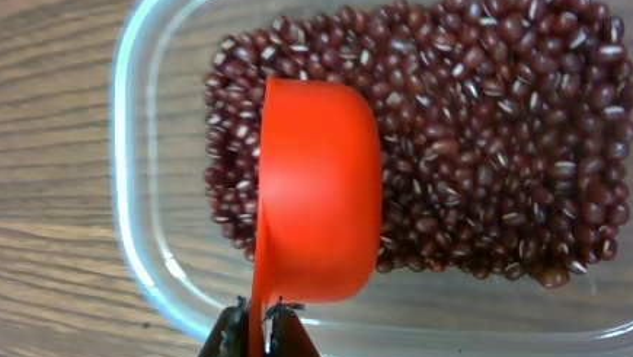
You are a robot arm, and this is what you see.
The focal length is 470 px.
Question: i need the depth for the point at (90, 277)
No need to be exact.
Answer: 0.23 meters

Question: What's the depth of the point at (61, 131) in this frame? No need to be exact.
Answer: 0.23 meters

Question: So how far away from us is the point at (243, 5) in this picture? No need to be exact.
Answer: 0.20 meters

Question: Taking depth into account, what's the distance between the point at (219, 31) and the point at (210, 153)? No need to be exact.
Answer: 0.06 meters

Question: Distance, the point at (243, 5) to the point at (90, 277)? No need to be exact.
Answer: 0.15 meters

